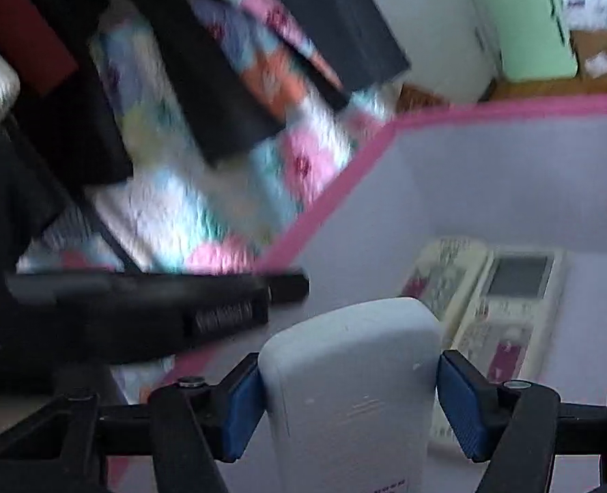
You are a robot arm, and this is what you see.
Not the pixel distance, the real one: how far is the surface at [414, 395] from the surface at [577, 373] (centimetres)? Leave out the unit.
15.9
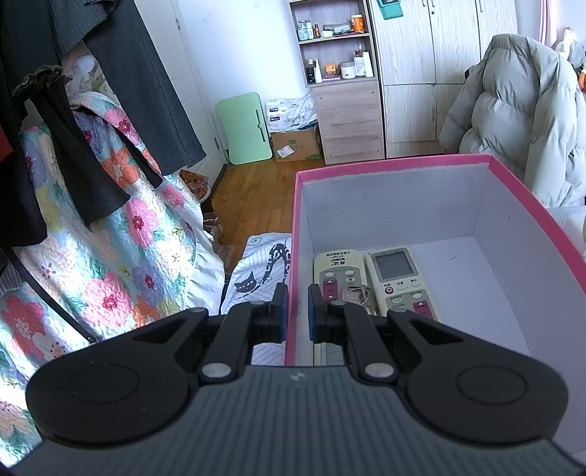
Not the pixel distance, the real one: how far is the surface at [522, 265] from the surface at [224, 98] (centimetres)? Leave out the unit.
229.2
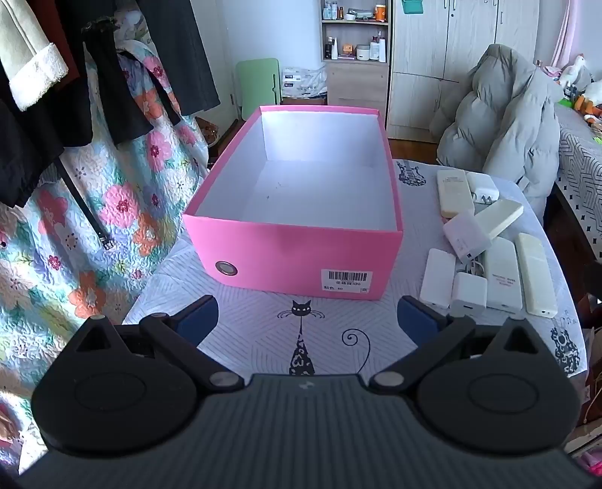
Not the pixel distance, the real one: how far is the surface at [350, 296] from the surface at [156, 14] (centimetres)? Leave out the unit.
105.7
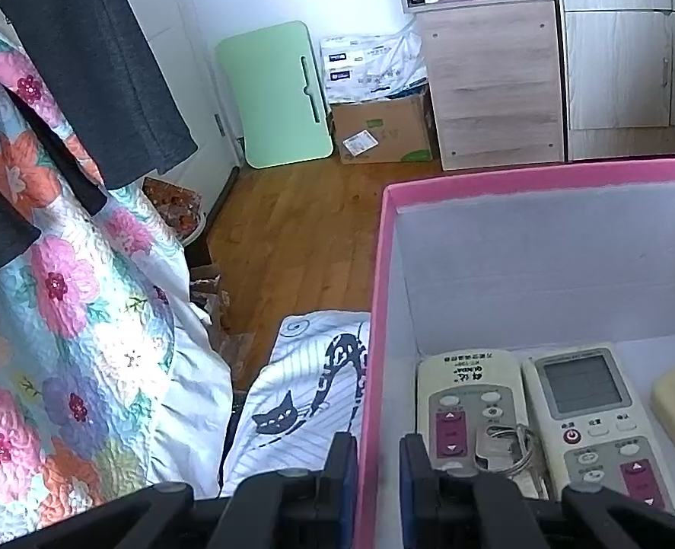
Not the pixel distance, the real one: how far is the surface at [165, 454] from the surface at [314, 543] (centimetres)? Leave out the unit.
97.3
